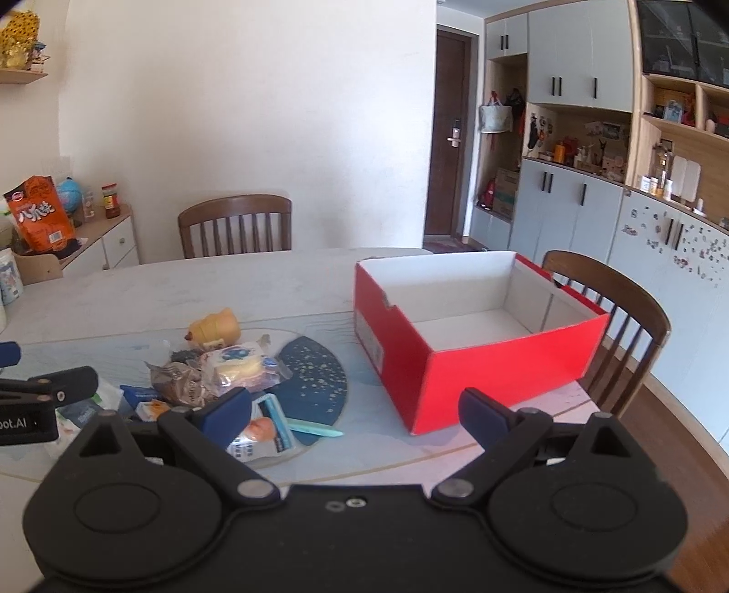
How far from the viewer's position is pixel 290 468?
0.287 m

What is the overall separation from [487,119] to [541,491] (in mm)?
3246

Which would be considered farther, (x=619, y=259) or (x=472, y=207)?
(x=472, y=207)

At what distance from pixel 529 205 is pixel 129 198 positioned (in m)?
2.549

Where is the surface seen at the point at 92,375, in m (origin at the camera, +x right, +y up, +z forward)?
(-0.154, -0.037, 0.150)

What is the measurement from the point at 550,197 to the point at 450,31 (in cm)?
180.8

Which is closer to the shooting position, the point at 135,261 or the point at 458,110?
the point at 135,261

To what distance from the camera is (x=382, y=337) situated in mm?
379

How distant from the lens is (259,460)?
0.956 ft

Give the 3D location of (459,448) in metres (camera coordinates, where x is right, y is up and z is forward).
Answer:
(0.104, -0.137, 0.311)

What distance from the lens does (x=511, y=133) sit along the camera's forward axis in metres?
2.494

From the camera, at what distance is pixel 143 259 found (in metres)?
1.244

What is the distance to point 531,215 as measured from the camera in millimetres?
2250

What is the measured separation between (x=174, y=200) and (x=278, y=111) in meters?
0.542

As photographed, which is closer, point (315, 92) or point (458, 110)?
point (315, 92)

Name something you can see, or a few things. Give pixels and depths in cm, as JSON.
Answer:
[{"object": "red box", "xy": [478, 360], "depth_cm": 28.9}]

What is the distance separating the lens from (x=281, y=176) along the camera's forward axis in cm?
125.0

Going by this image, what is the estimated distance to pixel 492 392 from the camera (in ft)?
1.066
